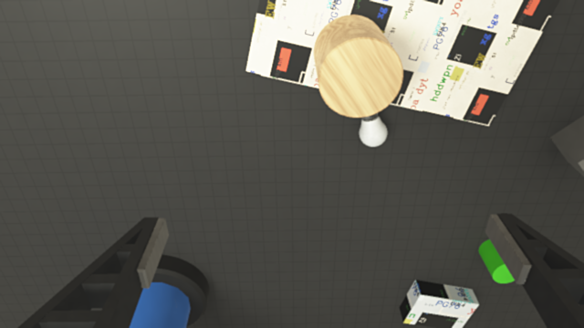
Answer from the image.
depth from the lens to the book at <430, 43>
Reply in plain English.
It's roughly 10.1 in from the lens.

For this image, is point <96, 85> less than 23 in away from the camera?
Yep.

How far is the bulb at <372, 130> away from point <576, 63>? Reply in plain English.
Around 5.9 in, point to point.

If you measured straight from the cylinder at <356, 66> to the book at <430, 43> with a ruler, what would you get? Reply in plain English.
Roughly 2.8 in in a straight line.

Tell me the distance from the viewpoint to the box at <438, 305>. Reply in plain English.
15.8 in.

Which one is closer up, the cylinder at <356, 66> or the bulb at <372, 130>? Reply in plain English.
That's the cylinder.

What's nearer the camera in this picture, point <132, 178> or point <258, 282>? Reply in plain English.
Point <132, 178> is the nearer one.

